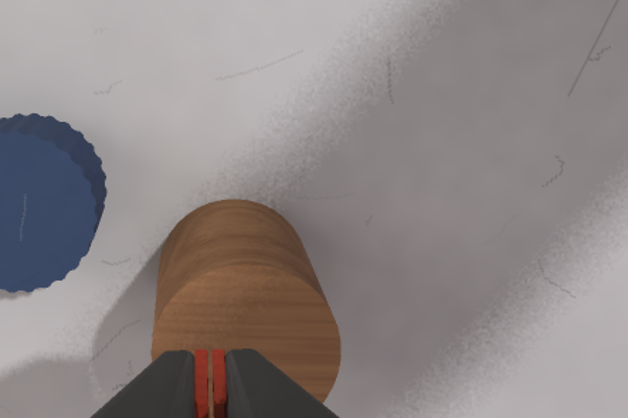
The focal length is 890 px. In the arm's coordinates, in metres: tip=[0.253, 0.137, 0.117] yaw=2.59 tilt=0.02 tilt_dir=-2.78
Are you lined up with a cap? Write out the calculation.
Cap: at (19, 203)
Going straight down, the gripper lands at: (199, 197)
Offset right in the image ≈ -0.038 m
Offset up in the image ≈ 0.006 m
Image right, in the arm's axes = (cos(yaw), sin(yaw)) = (cos(2.59), sin(2.59)) = (-0.852, 0.524)
Image up, in the arm's axes = (-sin(yaw), cos(yaw)) = (-0.524, -0.852)
Move = offset right × image right + offset up × image up = -0.038 × (-0.852, 0.524) + 0.006 × (-0.524, -0.852) = (0.029, -0.025) m
Target = tip + move = (0.253, 0.137) + (0.029, -0.025) = (0.282, 0.112) m
Length of the move = √(0.029² + (-0.025)²) = 0.038 m
Lined up (within 0.02 m)? 0.038 ≥ 0.02, so no
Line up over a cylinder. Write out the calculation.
Cylinder: at (245, 295)
Going straight down, the gripper lands at: (199, 197)
Offset right in the image ≈ 0.008 m
Offset up in the image ≈ -0.007 m
Image right, in the arm's axes = (cos(yaw), sin(yaw)) = (cos(2.59), sin(2.59)) = (-0.852, 0.524)
Image up, in the arm's axes = (-sin(yaw), cos(yaw)) = (-0.524, -0.852)
Move = offset right × image right + offset up × image up = 0.008 × (-0.852, 0.524) + (-0.007) × (-0.524, -0.852) = (-0.003, 0.010) m
Target = tip + move = (0.253, 0.137) + (-0.003, 0.010) = (0.250, 0.147) m
Length of the move = √((-0.003)² + 0.010²) = 0.010 m
Lined up to begin with (within 0.02 m)? 0.010 < 0.02, so yes
